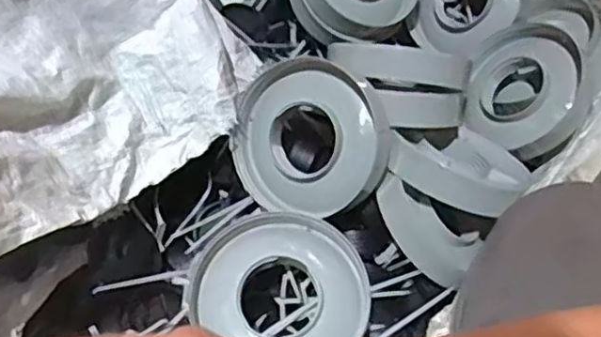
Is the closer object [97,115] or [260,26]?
[97,115]

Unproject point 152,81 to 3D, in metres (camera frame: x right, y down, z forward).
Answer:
(-0.149, -0.088, 0.680)

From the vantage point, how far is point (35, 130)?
591 millimetres

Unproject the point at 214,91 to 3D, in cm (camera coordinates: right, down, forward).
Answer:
(-8.4, -7.6, 66.5)

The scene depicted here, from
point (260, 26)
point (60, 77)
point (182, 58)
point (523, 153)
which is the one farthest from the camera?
point (260, 26)

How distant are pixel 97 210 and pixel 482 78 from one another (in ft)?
1.567

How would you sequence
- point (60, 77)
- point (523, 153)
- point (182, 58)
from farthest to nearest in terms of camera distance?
point (523, 153), point (182, 58), point (60, 77)

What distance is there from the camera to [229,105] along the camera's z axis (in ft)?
2.207

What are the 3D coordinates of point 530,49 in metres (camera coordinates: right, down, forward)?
(0.260, -0.135, 0.781)

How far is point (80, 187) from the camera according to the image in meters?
0.590

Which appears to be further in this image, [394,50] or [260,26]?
[260,26]

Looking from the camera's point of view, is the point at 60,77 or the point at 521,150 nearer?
the point at 60,77

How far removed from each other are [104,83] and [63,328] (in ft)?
0.777

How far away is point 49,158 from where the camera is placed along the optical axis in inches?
22.67

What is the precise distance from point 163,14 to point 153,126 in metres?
0.112

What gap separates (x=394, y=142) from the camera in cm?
64.7

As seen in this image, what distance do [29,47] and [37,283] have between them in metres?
0.209

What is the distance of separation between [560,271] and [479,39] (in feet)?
1.648

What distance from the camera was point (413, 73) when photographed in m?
0.720

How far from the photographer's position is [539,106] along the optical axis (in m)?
0.766

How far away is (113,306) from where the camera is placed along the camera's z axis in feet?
2.126

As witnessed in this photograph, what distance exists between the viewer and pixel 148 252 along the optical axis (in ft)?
2.224

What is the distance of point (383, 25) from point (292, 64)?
0.243 m
